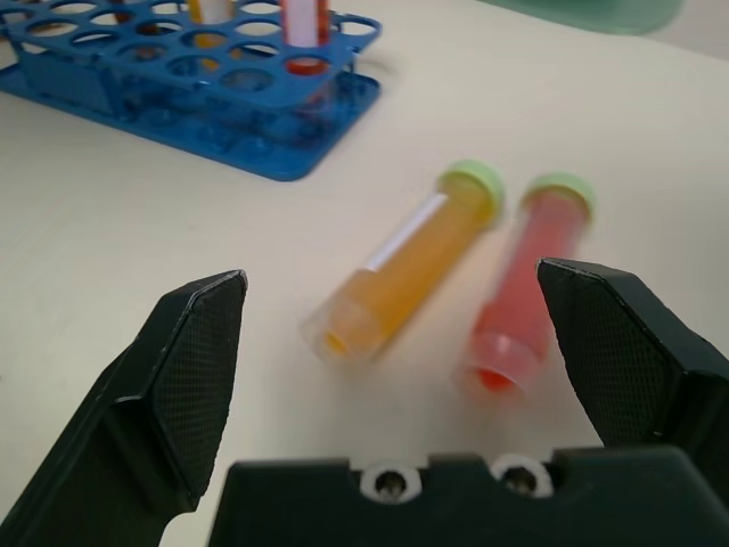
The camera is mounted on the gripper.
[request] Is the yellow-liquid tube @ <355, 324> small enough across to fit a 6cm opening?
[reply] yes
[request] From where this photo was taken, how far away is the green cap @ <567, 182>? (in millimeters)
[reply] approximately 221mm
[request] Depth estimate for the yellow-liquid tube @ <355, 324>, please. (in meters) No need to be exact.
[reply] approximately 0.17m
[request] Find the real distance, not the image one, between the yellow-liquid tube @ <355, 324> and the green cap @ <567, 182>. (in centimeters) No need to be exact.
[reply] approximately 13cm
